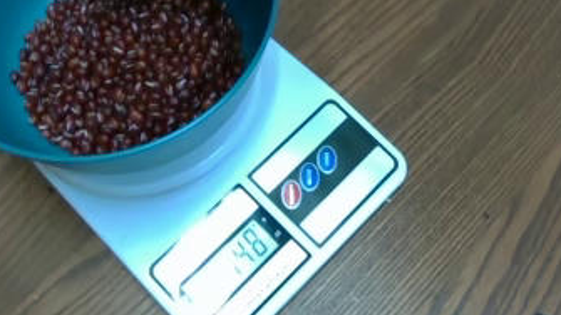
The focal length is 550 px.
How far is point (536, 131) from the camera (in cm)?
32.8
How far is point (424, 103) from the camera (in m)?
0.337
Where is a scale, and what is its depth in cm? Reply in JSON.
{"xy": [221, 223], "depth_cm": 29.3}
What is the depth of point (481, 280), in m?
0.298
